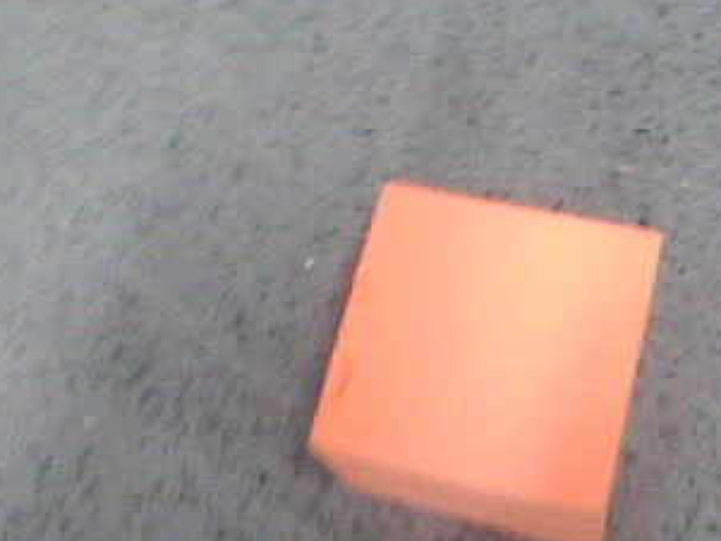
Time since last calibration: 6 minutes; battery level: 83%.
> Which is the more distant of the spot at (501,348) and the spot at (566,173)?
spot at (566,173)
> In terms of distance to the camera, which is greater: the spot at (643,214) or the orange cube located at (494,360)?
spot at (643,214)
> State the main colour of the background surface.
Speckled grey
> Next, the distance between the orange cube located at (494,360) and the spot at (643,214). [millimeters] Number only.
89
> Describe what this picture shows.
A plain orange cube-shaped object sits on a rough, speckled grey surface.
> Do you think the spot at (362,444) or the spot at (152,326) is closer to the camera?
spot at (362,444)
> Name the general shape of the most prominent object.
Cube or box shape
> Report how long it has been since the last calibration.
It has been 6 minutes since the last calibration.
